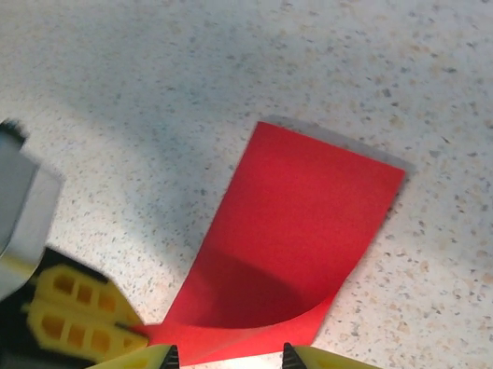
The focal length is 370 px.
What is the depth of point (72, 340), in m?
0.15
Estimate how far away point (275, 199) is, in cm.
21.4
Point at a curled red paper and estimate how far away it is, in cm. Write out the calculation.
Pixel: (298, 224)
Edge pixels: (206, 362), (337, 146)
Size in the image = sqrt((337 - 206)**2 + (362 - 146)**2) = 253 px
True size ~ 14.9 cm
Depth = focal length * true size / size in the image = 370 * 14.9 / 253 = 21.8 cm
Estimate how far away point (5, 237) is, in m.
0.09
